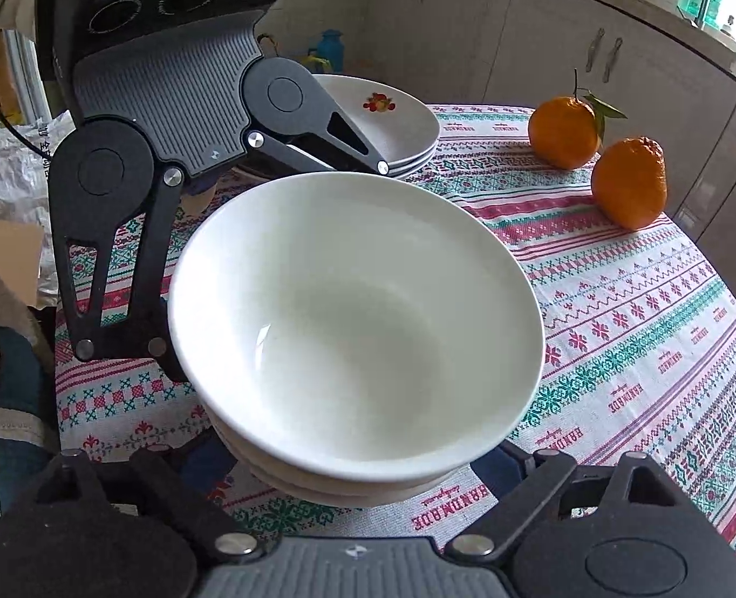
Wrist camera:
the spot at pixel <117, 114> camera range = 11.5 centimeters
more distant of the striped patterned tablecloth at <666, 338> / the oranges at <628, 183> = the oranges
the spot at pixel <598, 430> distance from viewpoint = 19.8 centimeters
viewer distance to the spot at pixel <617, 476> = 7.2 centimeters
